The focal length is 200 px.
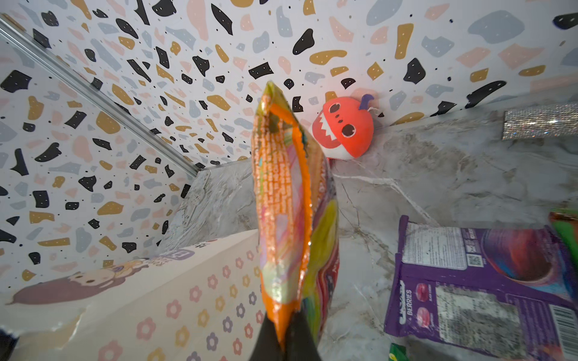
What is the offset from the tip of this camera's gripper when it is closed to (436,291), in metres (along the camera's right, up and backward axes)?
(0.166, -0.063, -0.125)

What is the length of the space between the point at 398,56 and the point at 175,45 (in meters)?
0.45

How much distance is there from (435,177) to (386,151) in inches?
3.86

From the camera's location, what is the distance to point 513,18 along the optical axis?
0.27 metres

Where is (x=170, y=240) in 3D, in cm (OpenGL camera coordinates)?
(-36.8, -18.4, -64.9)

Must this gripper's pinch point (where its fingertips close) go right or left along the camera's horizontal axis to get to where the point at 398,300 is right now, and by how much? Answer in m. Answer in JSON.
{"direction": "right", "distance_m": 0.135}

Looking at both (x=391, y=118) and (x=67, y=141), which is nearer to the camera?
(x=391, y=118)

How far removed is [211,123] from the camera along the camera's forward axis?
60.6 cm

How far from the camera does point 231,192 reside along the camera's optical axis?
0.60 metres

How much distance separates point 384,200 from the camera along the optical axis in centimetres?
33.9

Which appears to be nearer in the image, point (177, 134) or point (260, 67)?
point (260, 67)

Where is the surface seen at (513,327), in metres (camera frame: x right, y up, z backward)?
(0.204, -0.123, -0.179)

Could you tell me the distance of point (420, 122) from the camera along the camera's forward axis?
39.5 centimetres

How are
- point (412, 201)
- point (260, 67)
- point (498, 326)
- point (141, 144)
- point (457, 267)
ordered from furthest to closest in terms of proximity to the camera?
1. point (141, 144)
2. point (260, 67)
3. point (412, 201)
4. point (457, 267)
5. point (498, 326)

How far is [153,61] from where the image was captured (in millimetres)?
484

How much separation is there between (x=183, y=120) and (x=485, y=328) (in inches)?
28.86

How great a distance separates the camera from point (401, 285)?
24.1 centimetres

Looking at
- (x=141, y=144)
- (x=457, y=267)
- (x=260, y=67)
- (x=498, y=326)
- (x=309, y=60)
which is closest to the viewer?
(x=498, y=326)

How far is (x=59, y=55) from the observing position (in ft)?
1.77

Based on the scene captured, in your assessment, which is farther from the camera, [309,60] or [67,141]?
[67,141]

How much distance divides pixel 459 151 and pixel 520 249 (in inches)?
6.32

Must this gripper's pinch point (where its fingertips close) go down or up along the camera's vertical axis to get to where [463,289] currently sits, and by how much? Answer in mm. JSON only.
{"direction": "down", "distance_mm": 56}

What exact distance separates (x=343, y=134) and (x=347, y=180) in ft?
0.29

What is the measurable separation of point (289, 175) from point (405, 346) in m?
0.28

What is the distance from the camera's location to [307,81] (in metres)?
0.42

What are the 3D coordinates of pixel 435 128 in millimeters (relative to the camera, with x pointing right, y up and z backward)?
(269, 86, -361)

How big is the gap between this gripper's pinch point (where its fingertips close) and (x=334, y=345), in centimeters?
24.5
